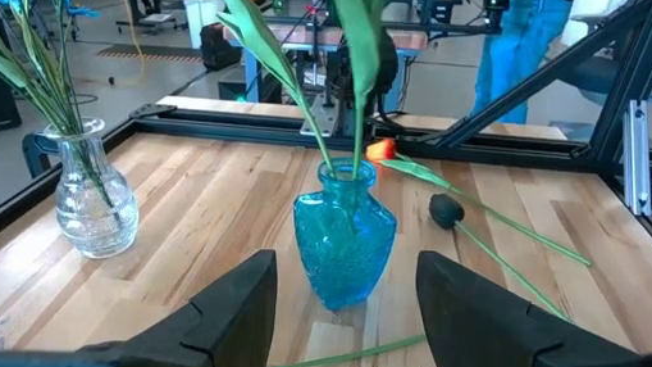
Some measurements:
For my depth test, please say which of the spot at (263, 112) and the spot at (205, 243) is the farther object. Format: JSON -> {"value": "spot at (263, 112)"}
For my depth test, please say which of the spot at (109, 35) and the spot at (486, 175) is the farther object. Format: JSON -> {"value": "spot at (109, 35)"}
For my depth test, please say which of the spot at (33, 54) and the spot at (172, 343) is the farther object. Format: JSON -> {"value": "spot at (33, 54)"}
Distance from camera to the spot at (346, 103): does it exceed 36 centimeters? Format: JSON -> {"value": true}
